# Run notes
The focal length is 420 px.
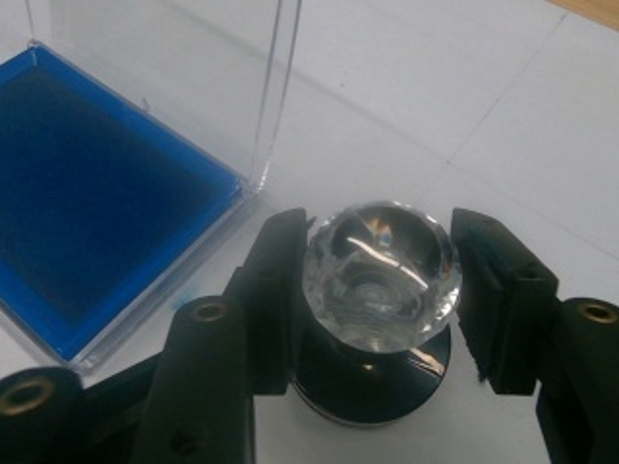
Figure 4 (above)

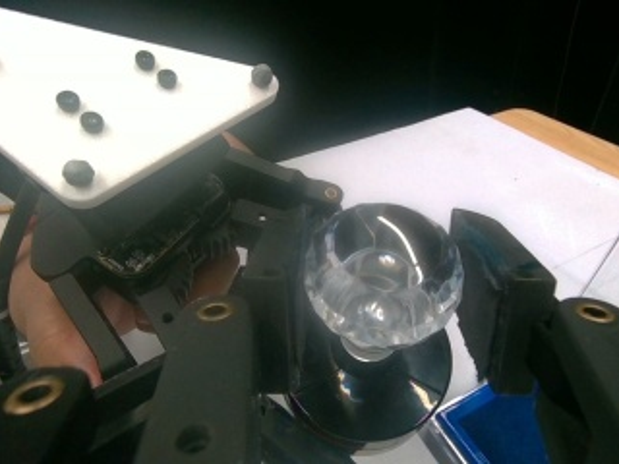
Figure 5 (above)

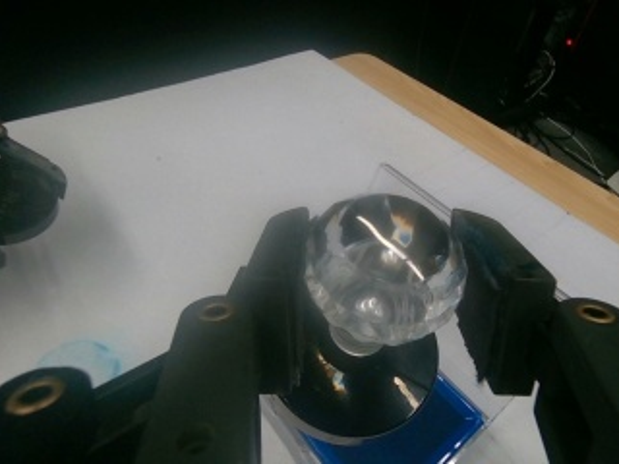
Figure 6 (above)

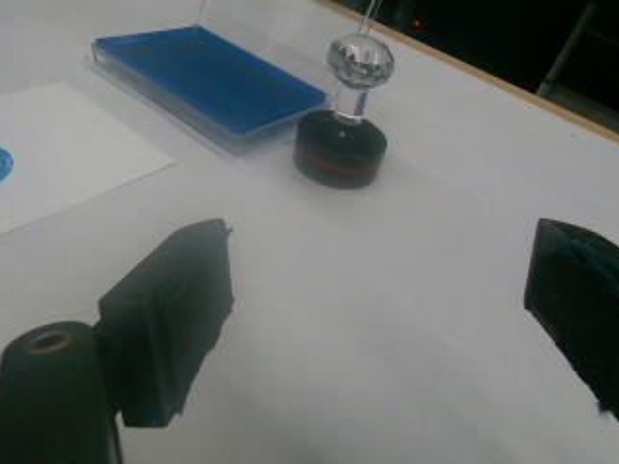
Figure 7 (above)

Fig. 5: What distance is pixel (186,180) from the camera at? Somewhere near 14.7 cm.
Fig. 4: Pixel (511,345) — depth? 7.6 cm or so.
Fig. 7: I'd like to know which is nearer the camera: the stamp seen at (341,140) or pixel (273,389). That would be pixel (273,389).
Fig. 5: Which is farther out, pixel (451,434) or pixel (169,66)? Pixel (451,434).
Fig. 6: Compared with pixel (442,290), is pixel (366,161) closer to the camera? no
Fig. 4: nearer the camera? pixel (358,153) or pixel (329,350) The closer one is pixel (329,350).
